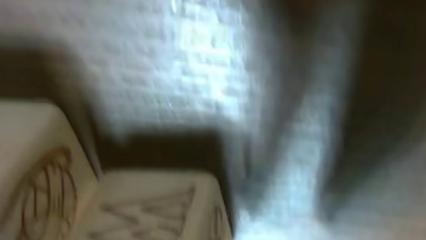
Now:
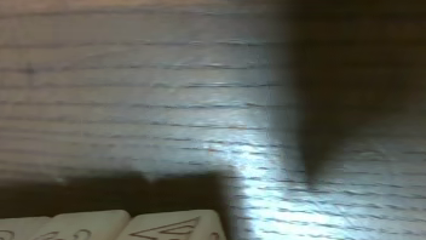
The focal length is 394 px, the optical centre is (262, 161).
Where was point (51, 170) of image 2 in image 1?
out of view
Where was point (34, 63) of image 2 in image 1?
out of view
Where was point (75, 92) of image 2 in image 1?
out of view
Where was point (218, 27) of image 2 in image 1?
out of view
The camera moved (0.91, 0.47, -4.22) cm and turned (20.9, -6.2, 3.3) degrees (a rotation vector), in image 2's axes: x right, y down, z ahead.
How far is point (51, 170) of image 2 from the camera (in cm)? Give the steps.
Match in image 1: out of view, so can't triangulate
Estimated depth ≈ 12.8 cm
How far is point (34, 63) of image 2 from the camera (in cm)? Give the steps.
Match in image 1: out of view, so can't triangulate
Estimated depth ≈ 11.2 cm
